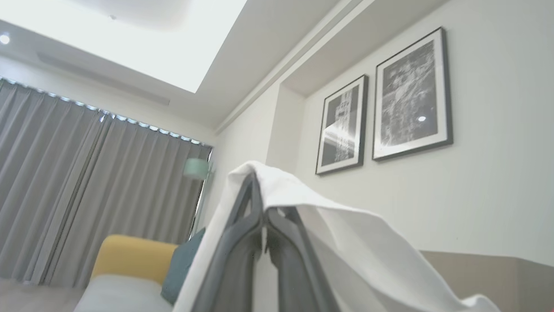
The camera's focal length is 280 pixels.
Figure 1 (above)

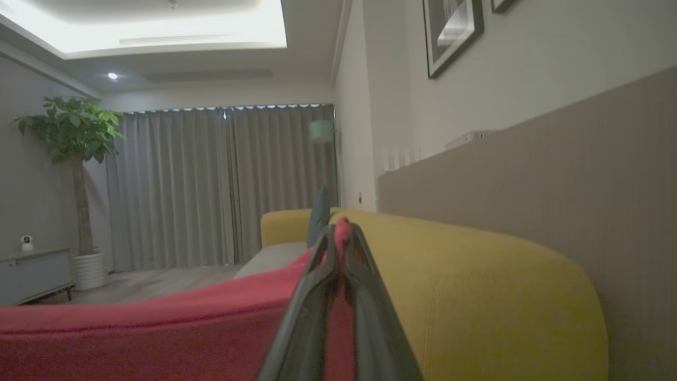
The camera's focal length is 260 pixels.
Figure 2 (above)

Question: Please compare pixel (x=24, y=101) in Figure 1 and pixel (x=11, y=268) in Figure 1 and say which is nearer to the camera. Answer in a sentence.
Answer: Pixel (x=11, y=268) in Figure 1 is closest.

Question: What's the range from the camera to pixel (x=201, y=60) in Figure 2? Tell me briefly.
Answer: Somewhere near 280 cm.

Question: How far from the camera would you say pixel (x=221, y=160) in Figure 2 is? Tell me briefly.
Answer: Depth: 341 cm.

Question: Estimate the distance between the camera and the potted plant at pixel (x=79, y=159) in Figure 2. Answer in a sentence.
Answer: The camera is 260 cm from the potted plant at pixel (x=79, y=159) in Figure 2.

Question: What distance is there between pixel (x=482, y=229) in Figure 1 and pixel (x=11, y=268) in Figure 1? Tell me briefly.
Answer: Roughly 389 cm.

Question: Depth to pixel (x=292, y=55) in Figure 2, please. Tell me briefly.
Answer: Maybe 283 cm.

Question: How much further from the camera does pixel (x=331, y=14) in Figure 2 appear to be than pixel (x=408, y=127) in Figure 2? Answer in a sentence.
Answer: It's 56 cm deeper.

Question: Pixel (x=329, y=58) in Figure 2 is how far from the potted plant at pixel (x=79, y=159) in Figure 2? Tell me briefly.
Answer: 287 cm or so.

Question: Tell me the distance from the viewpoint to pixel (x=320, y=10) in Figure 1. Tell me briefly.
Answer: Roughly 194 cm.

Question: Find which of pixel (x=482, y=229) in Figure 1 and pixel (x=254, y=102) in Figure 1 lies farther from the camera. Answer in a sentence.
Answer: Pixel (x=254, y=102) in Figure 1 is the more distant one.

